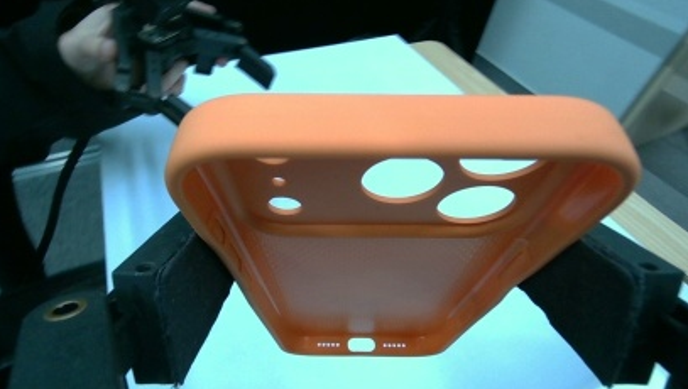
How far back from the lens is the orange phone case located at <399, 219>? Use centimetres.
7.8cm from the camera.

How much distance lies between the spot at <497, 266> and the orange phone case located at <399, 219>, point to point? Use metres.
About 0.032m.

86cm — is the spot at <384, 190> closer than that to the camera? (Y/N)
Y

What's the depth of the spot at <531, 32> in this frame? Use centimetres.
About 149.1cm from the camera.

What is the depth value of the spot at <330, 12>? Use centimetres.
Its depth is about 126.6cm.

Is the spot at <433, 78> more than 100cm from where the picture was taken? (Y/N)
N

